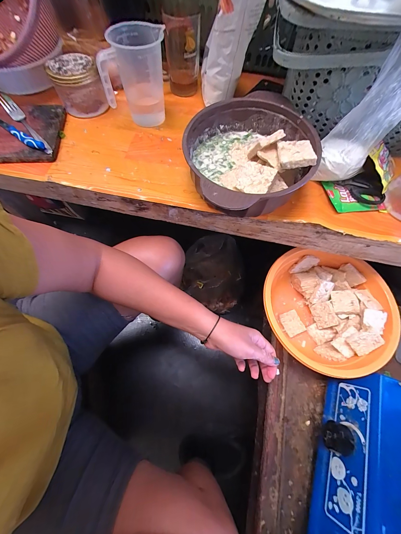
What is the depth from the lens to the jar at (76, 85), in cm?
44.9
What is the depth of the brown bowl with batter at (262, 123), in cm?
35.5
